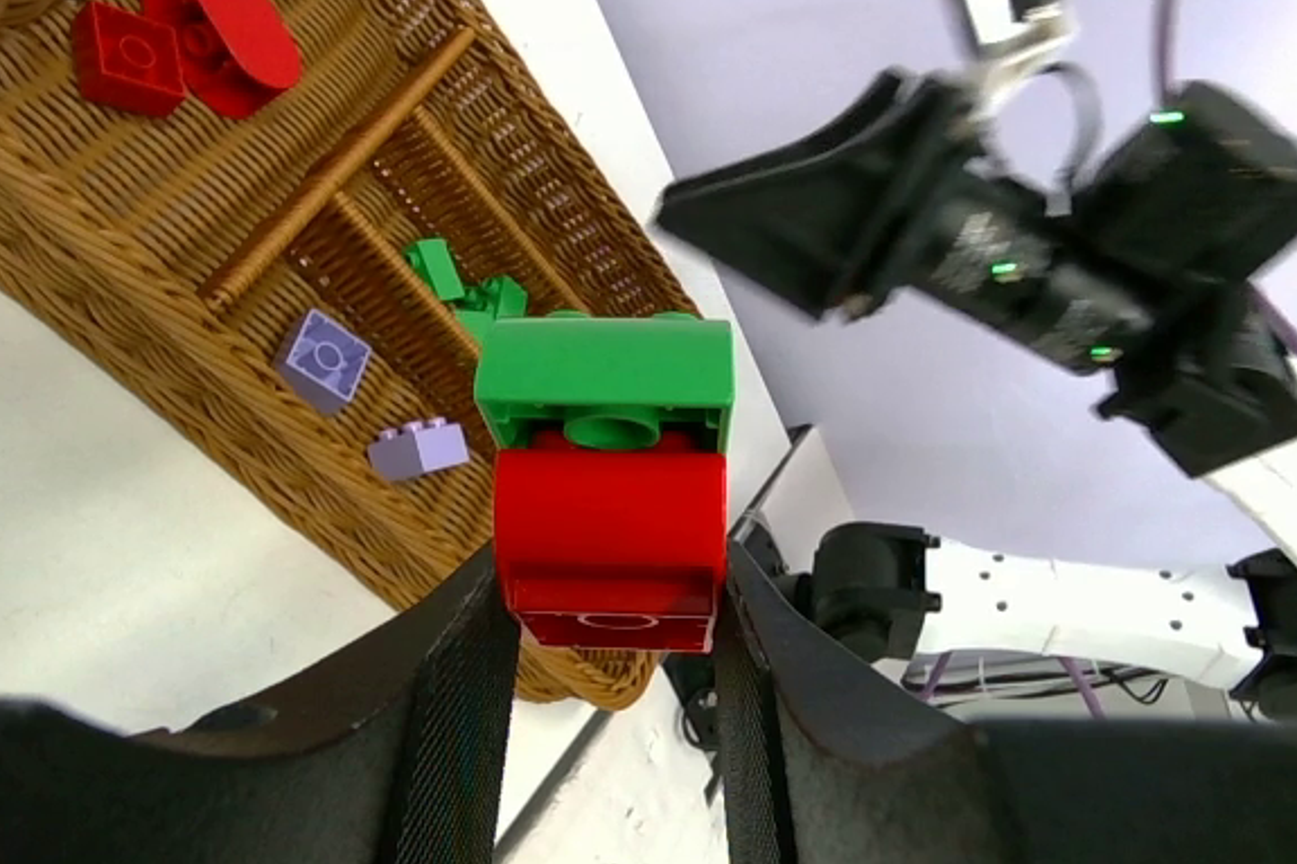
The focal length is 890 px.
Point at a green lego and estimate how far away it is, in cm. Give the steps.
Pixel: (612, 382)
Edges: (477, 378), (734, 384)
Size in the image = √((734 − 477)² + (384 − 378)²) = 257 px
Actual size ≈ 3.3 cm
Distance from the camera = focal length × actual size / size in the image = 890 × 3.3 / 257 = 11.4 cm
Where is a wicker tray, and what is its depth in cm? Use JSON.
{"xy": [170, 242], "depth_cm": 35.7}
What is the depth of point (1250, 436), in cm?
37.3
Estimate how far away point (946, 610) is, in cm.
53.5
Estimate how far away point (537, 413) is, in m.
0.118
